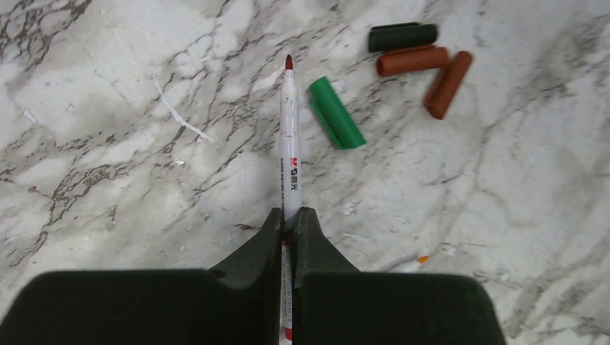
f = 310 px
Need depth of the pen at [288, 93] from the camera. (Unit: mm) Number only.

136

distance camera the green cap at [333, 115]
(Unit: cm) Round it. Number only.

16

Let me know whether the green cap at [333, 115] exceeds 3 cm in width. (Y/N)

N.

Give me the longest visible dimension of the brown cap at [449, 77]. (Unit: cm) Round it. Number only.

4

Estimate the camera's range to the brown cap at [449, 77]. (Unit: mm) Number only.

178

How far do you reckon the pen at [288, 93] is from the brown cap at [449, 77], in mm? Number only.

102

